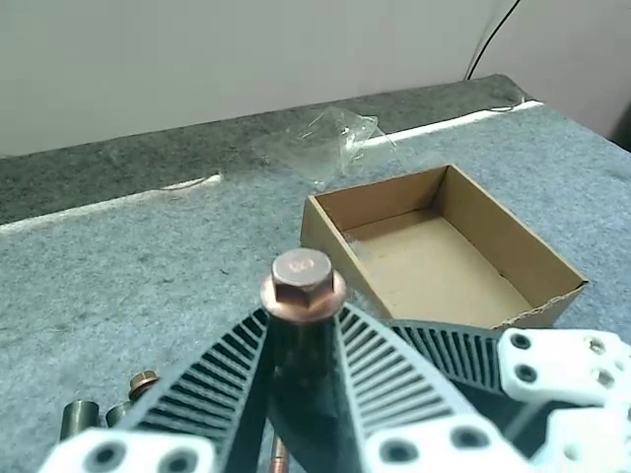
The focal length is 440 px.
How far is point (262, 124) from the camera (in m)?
0.517
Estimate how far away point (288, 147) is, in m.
0.484
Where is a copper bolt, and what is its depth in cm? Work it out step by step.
Location: (303, 291)
Endpoints: (289, 320), (322, 253)
Apparent size = sqrt((322 - 289)**2 + (320 - 253)**2) = 75 px
Physical size ~ 1.8 cm
Distance from the camera = focal length * physical size / apparent size = 440 * 1.8 / 75 = 10.6 cm
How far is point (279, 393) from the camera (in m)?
0.126
